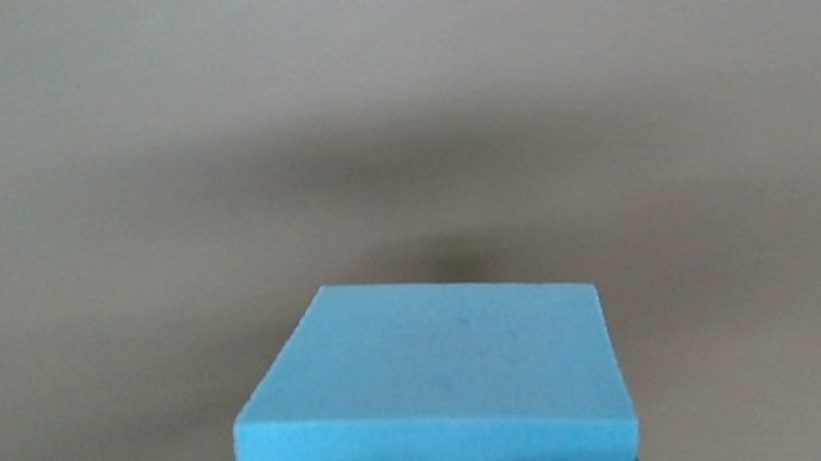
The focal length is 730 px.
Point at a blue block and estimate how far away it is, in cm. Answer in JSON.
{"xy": [439, 433], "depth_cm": 11.9}
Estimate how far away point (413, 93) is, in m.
0.251
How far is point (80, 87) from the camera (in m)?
0.235
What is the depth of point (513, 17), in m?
0.250
